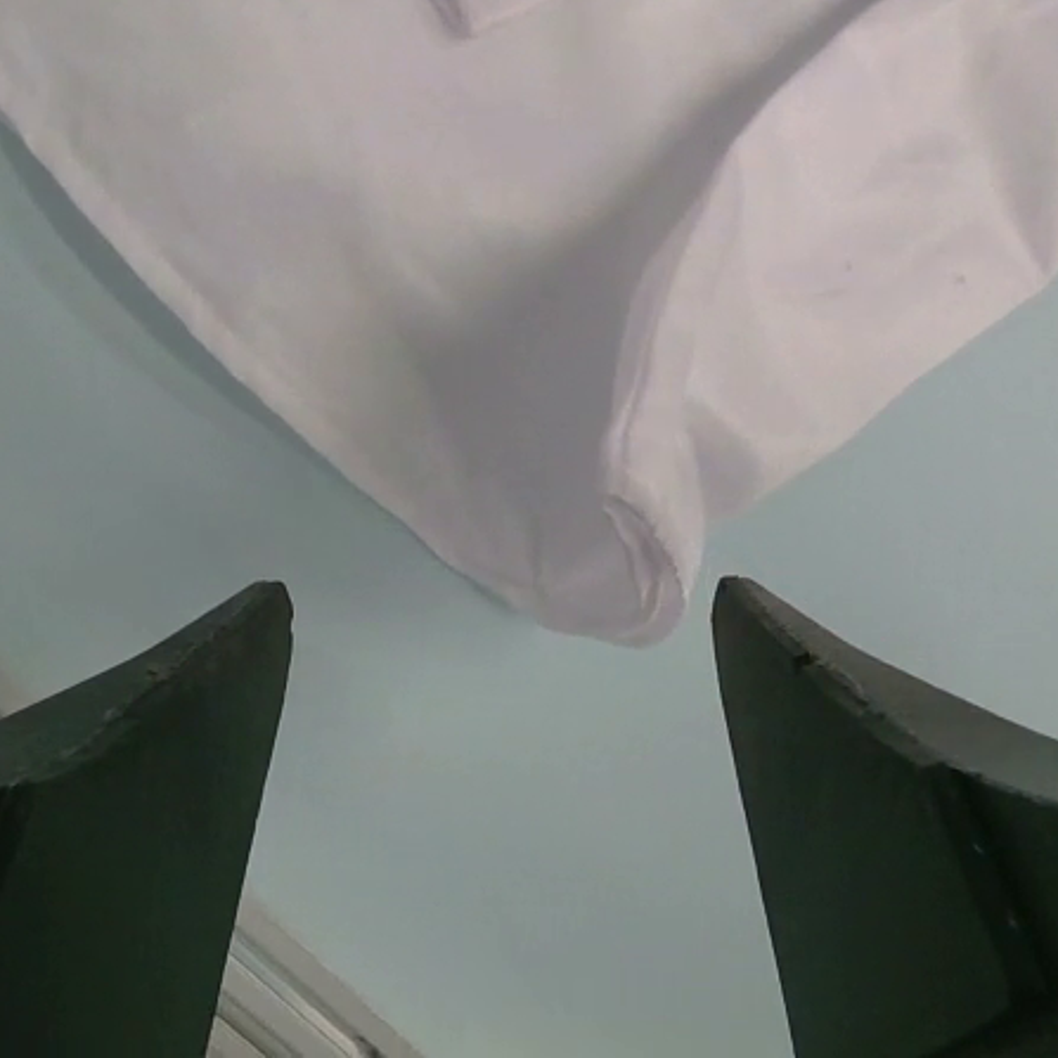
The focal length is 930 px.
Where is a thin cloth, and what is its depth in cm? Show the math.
Pixel: (578, 271)
Opposite edges: (538, 5), (538, 618)
Size in pixels = 618 - 5 = 613 px
Real size ~ 13.9 cm
Depth = focal length * real size / size in pixels = 930 * 13.9 / 613 = 21.1 cm
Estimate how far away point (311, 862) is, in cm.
24.2
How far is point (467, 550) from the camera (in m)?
0.224
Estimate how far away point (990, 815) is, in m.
0.066
